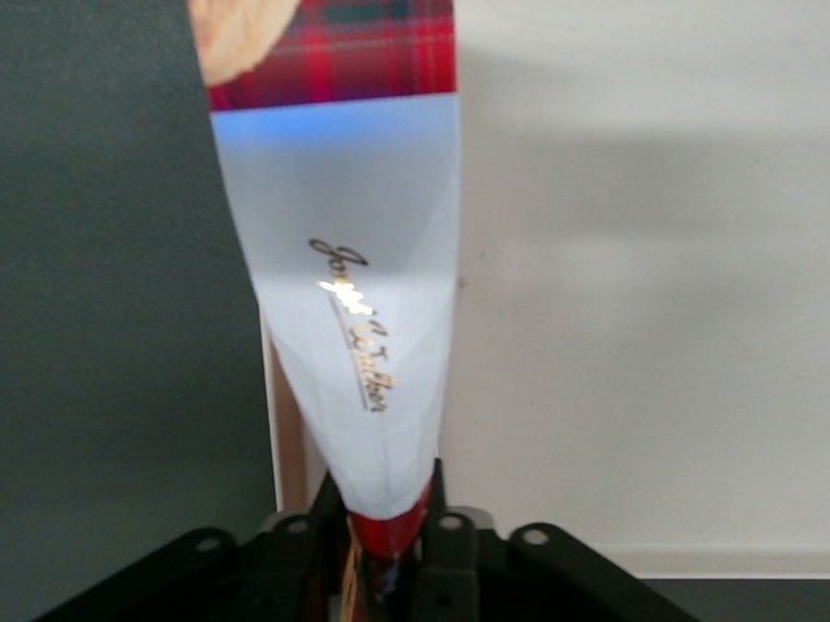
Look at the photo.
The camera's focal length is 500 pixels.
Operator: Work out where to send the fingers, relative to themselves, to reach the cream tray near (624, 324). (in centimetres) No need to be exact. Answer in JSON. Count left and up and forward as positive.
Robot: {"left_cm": -9, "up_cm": 4, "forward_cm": 3}
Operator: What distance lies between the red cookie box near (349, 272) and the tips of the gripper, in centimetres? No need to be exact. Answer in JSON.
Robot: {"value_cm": 10}
